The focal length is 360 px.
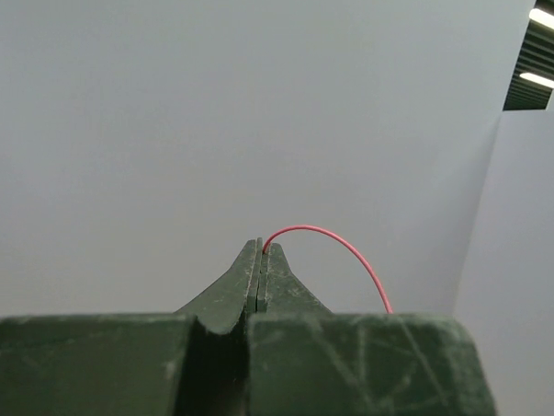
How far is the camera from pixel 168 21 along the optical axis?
488 millimetres

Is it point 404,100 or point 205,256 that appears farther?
point 404,100

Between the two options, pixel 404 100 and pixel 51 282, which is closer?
pixel 51 282

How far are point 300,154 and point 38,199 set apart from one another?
40.5 centimetres

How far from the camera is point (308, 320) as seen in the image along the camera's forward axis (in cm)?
3.4

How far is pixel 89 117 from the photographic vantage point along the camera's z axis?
1.590 ft

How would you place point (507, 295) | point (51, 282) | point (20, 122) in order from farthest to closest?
point (507, 295) → point (51, 282) → point (20, 122)

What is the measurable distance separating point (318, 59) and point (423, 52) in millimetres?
224

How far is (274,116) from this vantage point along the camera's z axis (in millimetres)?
593

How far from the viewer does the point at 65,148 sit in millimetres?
484

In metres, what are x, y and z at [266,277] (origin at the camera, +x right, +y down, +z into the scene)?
(-0.003, 0.020, 0.102)

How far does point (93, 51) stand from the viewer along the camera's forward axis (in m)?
0.46

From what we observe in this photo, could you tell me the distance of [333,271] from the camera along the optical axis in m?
0.78

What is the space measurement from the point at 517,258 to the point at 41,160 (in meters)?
0.96

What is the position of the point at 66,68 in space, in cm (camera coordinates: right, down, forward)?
(-27.0, -17.9, 45.8)

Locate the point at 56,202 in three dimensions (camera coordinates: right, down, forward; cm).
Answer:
(-30.8, -0.8, 50.0)

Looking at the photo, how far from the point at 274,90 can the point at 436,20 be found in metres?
0.35

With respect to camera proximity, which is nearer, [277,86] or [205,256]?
[277,86]

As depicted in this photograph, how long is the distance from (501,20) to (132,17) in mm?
703

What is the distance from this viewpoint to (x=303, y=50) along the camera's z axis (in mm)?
576

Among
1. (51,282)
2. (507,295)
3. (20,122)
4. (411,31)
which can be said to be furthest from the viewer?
(507,295)

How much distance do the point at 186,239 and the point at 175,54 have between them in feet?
0.93

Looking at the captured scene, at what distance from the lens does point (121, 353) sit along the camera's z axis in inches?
1.28
